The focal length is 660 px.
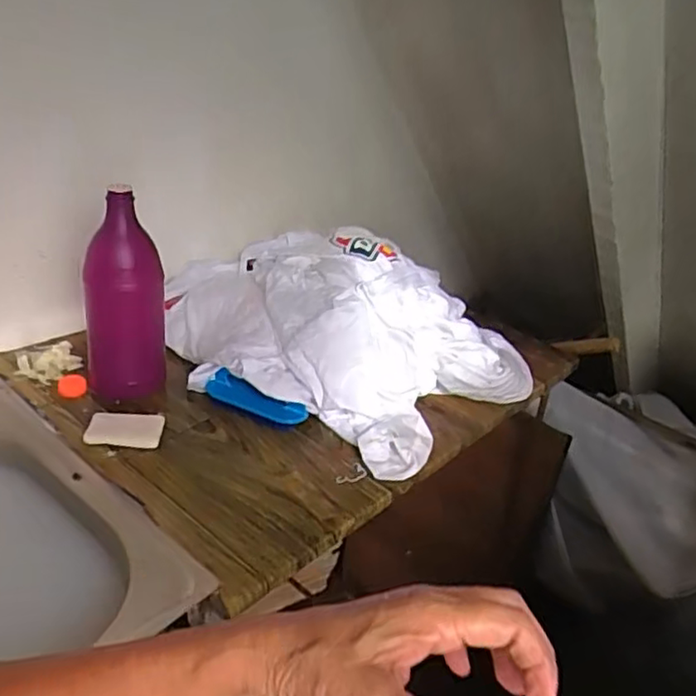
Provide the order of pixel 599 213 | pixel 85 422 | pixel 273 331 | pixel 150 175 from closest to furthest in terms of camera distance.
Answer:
pixel 85 422 < pixel 273 331 < pixel 599 213 < pixel 150 175

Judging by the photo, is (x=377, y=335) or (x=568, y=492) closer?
(x=377, y=335)

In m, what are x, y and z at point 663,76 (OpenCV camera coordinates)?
(0.385, -0.331, 0.806)

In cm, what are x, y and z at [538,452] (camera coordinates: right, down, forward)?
(33.6, 18.4, 116.1)

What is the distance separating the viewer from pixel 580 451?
117.0 cm

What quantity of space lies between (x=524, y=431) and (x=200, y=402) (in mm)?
607

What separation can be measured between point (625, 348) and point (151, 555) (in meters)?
1.014

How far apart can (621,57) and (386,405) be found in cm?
47.5

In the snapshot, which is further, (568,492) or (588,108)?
(568,492)

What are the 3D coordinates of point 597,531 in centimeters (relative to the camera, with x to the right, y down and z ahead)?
(43.6, 32.0, 115.3)

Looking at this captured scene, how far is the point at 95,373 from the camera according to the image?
770mm

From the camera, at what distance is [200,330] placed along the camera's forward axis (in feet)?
2.911

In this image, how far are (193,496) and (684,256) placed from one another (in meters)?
0.900

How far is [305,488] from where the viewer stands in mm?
699

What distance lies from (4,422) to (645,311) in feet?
3.477

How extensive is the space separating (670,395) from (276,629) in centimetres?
125.3

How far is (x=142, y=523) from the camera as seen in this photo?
0.632 m

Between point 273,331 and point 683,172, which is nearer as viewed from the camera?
point 273,331

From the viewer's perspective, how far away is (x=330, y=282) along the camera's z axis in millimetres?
836

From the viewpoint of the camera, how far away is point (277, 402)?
29.91 inches

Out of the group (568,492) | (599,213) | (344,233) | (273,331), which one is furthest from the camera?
(568,492)

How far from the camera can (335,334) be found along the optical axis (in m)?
0.782

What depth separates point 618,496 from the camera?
3.666 feet
